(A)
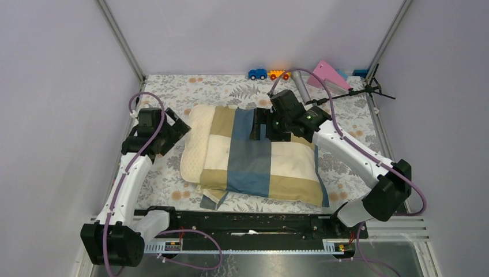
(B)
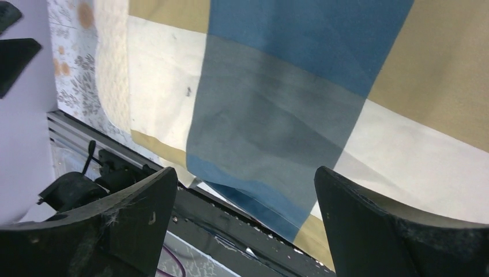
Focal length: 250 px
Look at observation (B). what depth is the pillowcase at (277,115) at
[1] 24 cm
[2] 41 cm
[1]
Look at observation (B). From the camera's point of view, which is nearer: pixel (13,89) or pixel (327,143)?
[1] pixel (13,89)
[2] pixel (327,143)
[2]
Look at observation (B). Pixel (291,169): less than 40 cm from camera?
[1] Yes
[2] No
[1]
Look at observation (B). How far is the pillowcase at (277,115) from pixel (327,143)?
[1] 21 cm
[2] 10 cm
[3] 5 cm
[3]
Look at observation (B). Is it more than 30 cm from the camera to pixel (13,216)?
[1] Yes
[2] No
[1]
